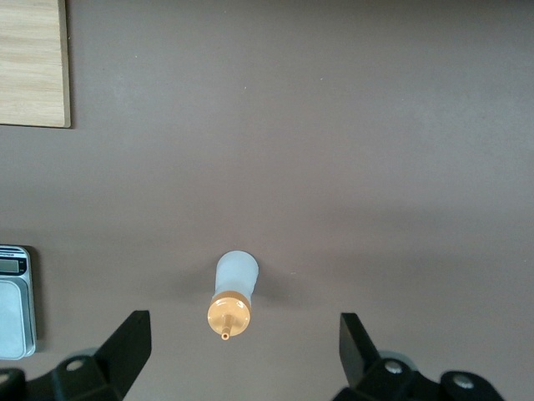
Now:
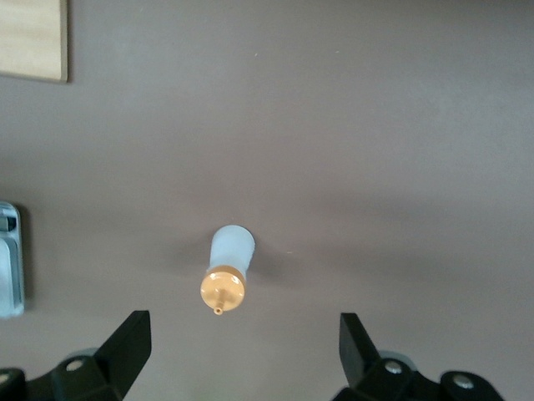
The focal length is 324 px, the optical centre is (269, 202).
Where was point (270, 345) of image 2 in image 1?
[282, 368]
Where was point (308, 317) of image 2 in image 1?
[317, 337]
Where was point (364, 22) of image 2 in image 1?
[343, 50]
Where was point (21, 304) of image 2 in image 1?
[33, 344]
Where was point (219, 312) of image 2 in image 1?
[226, 337]
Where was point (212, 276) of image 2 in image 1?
[217, 302]
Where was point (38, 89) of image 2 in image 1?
[44, 136]
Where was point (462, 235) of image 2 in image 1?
[461, 242]
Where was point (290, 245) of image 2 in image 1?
[293, 266]
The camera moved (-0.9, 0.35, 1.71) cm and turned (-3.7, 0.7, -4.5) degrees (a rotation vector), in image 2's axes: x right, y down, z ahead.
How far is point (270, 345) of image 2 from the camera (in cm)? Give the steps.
Match in image 1: (282, 368)
Lens distortion: small
With the camera's turn undone = (282, 368) rotated by (3.7, -0.7, 4.5) degrees = (266, 343)
Shift in x = 266 - 270 = -4 px, too small to triangulate
Depth ≈ 58.8 cm
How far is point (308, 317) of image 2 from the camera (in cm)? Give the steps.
Match in image 1: (317, 337)
Lens distortion: small
With the camera's turn undone = (317, 337) rotated by (3.7, -0.7, 4.5) degrees = (302, 316)
Shift in x = 302 - 308 = -6 px, too small to triangulate
Depth ≈ 57.2 cm
